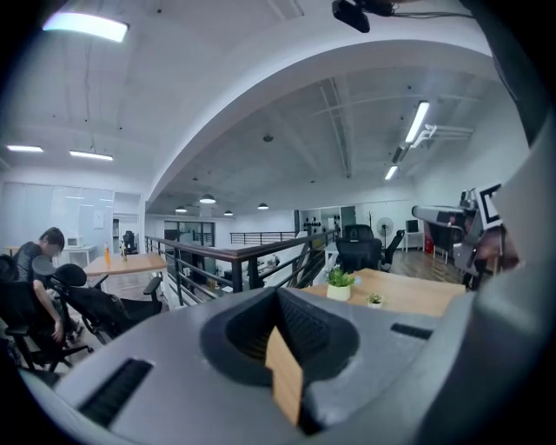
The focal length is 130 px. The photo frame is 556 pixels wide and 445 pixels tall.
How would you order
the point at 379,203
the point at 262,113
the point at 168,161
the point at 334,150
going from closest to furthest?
the point at 168,161 → the point at 262,113 → the point at 334,150 → the point at 379,203

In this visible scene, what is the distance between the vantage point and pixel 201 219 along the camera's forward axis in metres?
5.541

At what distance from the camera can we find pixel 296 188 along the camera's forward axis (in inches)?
227.73

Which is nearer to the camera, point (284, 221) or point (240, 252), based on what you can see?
point (240, 252)

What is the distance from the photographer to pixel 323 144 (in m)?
3.251

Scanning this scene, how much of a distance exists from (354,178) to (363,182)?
0.405 metres

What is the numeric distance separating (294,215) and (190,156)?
15.037 feet

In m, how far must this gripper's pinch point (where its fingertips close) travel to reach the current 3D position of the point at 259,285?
0.886

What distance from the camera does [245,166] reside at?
13.855ft

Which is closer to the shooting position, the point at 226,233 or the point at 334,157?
the point at 334,157

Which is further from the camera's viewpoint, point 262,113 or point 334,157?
point 334,157

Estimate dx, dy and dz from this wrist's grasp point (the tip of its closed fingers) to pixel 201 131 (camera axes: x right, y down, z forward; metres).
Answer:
(-0.783, -0.979, 0.956)

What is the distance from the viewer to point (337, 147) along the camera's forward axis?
3291 millimetres

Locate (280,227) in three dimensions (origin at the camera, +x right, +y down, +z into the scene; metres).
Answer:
(0.131, 0.224, 5.722)

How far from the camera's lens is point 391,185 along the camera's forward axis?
14.295 ft

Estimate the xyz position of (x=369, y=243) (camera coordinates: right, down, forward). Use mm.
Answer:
(924, 216, 1140)

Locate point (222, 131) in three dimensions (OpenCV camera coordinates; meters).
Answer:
(-0.552, -0.922, 1.118)

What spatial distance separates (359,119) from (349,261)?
308.7 cm

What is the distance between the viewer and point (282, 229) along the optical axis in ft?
18.637

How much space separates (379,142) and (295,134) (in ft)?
8.122

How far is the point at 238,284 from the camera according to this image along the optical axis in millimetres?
755

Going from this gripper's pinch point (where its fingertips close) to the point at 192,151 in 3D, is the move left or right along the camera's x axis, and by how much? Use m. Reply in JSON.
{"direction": "left", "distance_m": 1.073}

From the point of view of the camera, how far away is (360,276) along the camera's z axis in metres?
0.844

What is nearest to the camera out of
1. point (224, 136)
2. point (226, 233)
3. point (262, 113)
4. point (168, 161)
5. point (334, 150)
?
point (168, 161)

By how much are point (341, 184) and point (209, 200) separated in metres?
5.157

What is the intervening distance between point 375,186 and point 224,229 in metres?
7.122

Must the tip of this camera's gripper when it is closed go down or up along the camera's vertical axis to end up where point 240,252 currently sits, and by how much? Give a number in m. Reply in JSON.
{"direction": "down", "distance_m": 0.134}
